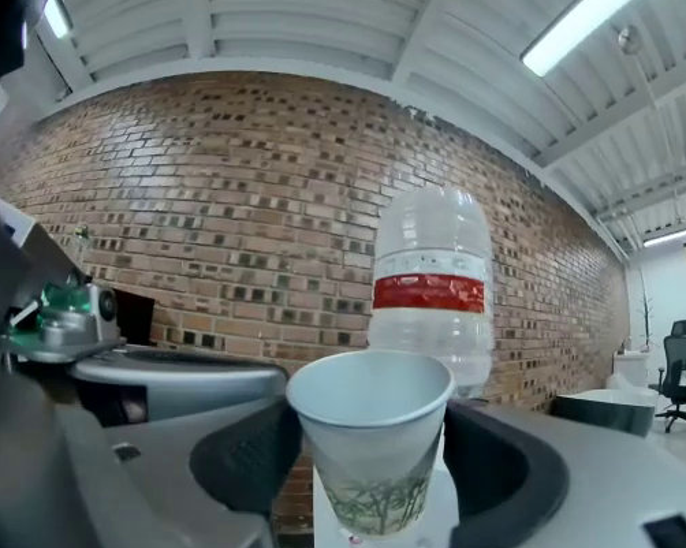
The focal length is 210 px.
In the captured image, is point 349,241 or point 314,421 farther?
point 349,241

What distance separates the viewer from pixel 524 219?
3.548ft

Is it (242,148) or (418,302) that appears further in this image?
(242,148)

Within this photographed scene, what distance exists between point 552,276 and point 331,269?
154.7 cm

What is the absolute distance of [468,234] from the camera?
0.987ft

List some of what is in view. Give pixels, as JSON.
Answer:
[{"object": "upright cup", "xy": [372, 422]}]

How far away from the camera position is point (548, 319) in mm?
932

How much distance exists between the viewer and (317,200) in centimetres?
81.6

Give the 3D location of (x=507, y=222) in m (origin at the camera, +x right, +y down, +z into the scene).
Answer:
(1.000, -0.350, 1.028)

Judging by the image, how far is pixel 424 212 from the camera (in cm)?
32.8

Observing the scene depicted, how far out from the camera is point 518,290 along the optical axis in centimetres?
91.9

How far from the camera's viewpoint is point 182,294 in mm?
644

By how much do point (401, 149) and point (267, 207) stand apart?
0.732m

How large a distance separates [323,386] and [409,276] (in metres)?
0.249

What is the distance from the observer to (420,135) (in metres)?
1.044

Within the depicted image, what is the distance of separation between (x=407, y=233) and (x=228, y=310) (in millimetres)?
626

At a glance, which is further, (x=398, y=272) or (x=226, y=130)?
(x=226, y=130)

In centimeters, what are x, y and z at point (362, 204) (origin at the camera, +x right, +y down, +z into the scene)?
(7.9, -29.3, 84.8)
